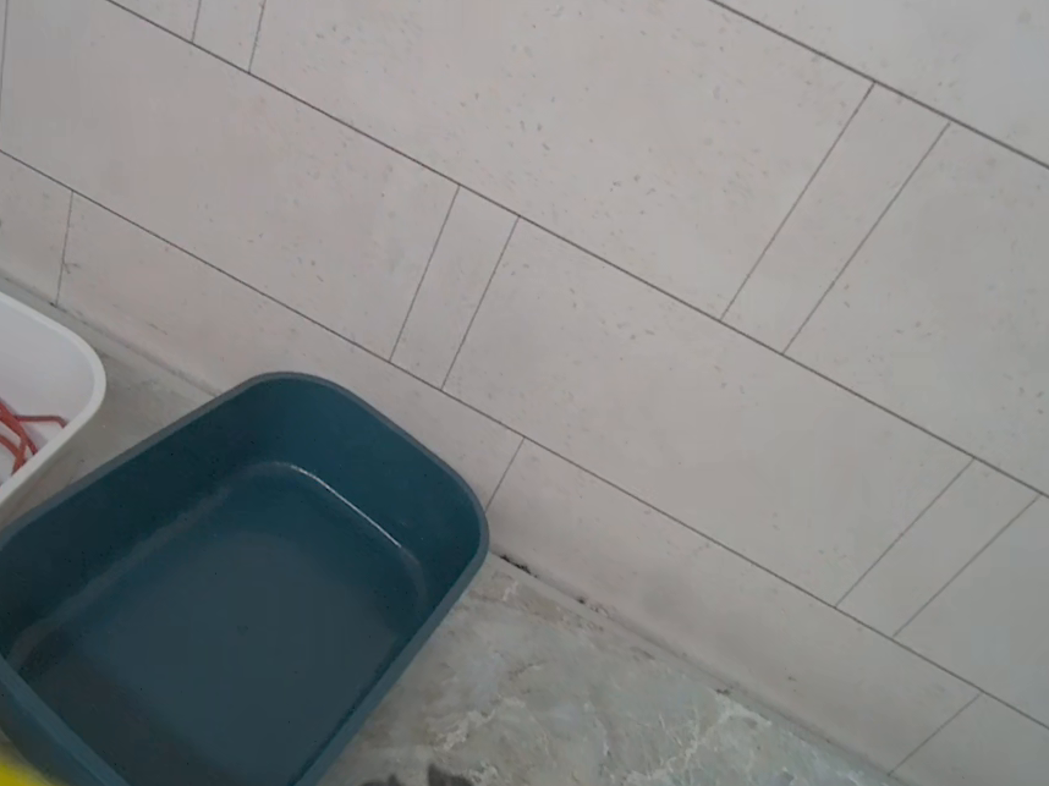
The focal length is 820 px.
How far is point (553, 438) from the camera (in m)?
0.518
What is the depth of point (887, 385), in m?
0.438
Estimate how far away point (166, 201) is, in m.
0.531
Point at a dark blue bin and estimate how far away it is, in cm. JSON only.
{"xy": [206, 611], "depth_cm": 42.5}
